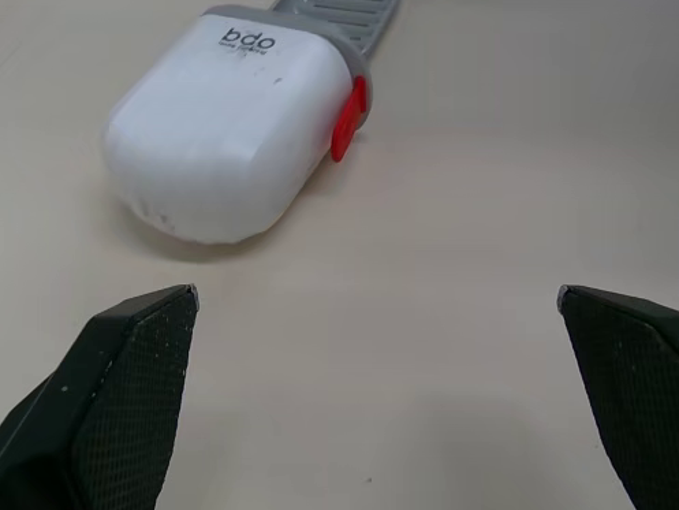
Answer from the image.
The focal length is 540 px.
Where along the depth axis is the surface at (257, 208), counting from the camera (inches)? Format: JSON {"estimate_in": 6.3}
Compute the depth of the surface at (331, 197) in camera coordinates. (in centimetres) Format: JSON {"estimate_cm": 18.4}
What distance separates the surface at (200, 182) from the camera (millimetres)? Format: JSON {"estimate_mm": 155}
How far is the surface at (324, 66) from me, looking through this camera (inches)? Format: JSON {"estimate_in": 6.9}
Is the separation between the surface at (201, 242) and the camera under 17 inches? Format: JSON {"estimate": true}
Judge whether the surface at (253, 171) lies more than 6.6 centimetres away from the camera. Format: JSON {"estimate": true}
